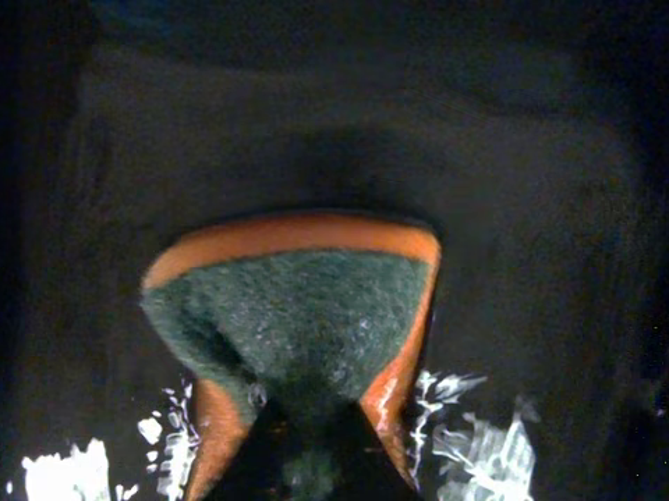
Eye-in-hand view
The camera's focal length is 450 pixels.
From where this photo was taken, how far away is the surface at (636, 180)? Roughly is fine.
4 in.
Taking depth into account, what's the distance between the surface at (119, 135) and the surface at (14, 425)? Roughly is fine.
3 in.
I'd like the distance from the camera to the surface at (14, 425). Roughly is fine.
4 in.
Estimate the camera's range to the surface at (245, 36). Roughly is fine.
4 in.
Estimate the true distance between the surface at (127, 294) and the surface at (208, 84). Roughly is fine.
2 in.
